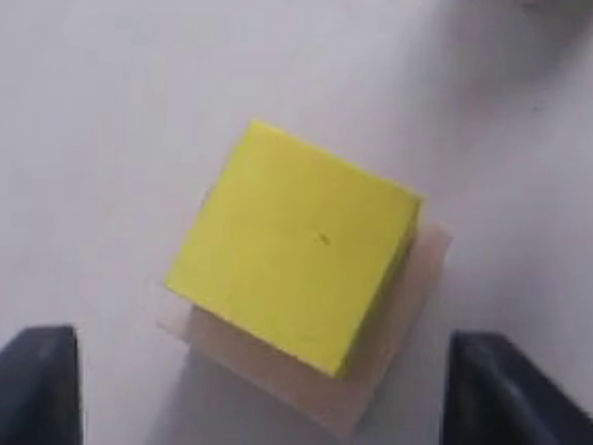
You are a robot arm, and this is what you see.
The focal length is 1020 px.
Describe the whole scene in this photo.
A yellow block sits on top of a pale pinkish-tan square piece, on a plain light surface. Two dark, blurry gripper fingers show at the lower left and lower right corners. A soft shadow and part of an unclear dark object are at the upper right.

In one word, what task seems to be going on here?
Stacking

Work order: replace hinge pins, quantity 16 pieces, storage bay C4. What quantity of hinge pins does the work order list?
The work order lists 16 pieces.

Does the spot at pixel (148, 367) fall at a range of less than 33 centimeters from the camera? Return a boolean.
false

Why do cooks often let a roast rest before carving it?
Resting helps the meat hold on to its juices when it is cut.

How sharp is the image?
Rather soft and slightly blurry

